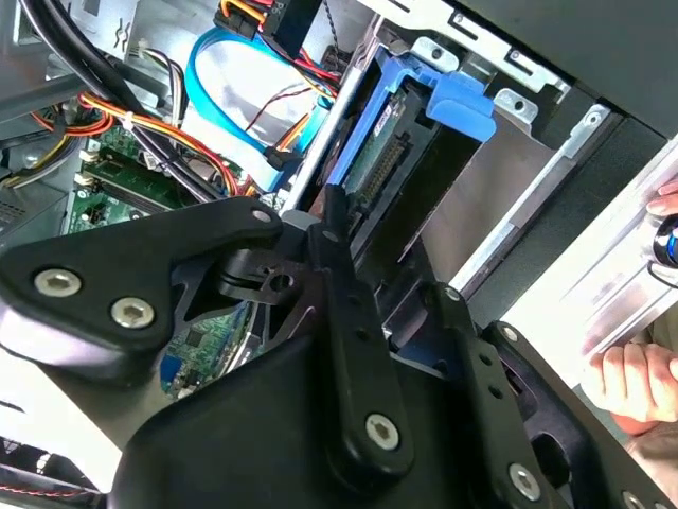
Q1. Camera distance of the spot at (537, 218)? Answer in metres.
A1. 0.159

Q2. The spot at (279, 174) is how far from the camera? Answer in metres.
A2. 0.132

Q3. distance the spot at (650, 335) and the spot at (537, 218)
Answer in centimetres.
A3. 35.1

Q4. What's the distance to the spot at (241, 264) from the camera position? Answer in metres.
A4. 0.105

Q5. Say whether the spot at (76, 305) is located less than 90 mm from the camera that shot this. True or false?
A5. true

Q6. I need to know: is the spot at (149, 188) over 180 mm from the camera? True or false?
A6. true

